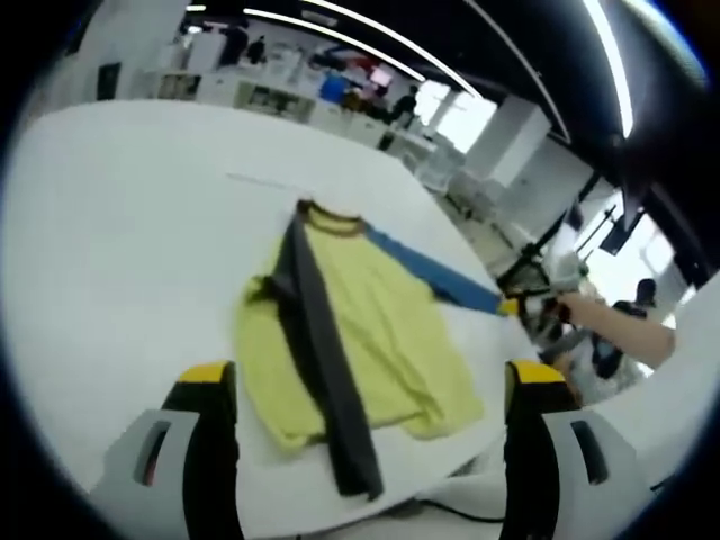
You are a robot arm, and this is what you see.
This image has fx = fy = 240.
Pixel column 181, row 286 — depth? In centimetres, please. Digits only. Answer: 22.2
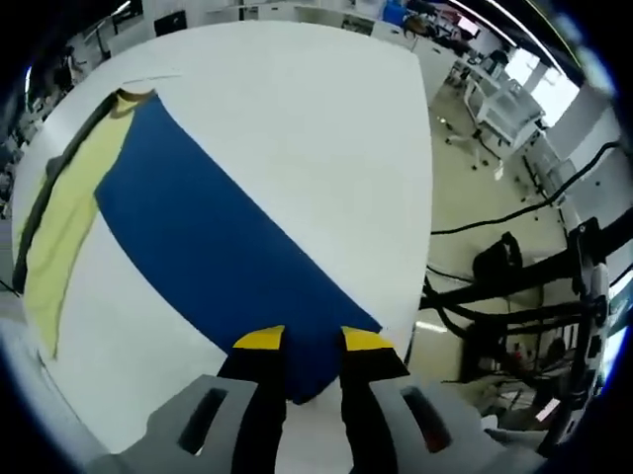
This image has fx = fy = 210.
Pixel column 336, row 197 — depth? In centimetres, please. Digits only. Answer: 17.8
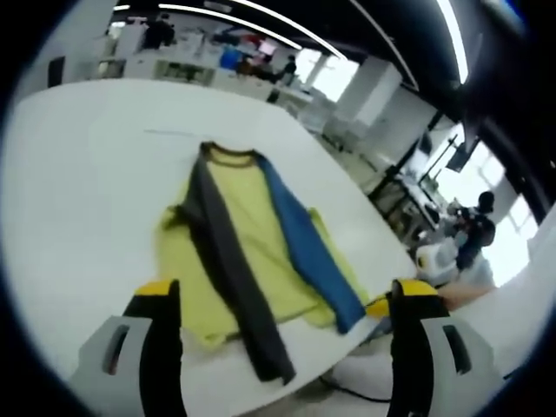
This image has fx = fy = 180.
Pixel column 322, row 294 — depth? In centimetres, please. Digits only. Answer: 25.2
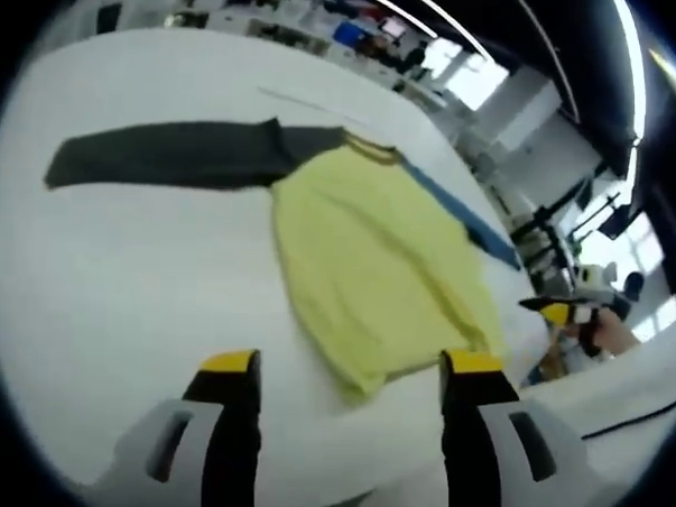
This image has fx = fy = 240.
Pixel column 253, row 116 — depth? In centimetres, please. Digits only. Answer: 29.9
